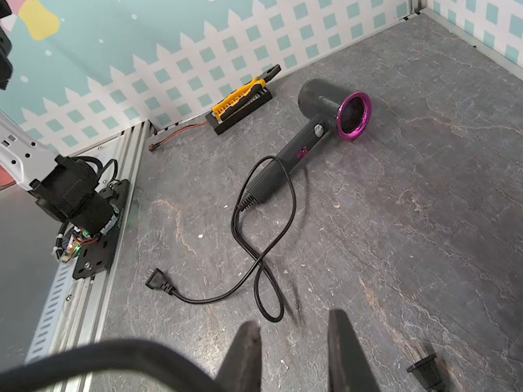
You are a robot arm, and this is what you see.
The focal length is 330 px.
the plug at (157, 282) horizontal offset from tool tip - Left by 19 cm.
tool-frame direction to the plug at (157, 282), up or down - Down.
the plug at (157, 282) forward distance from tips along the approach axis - 29 cm.
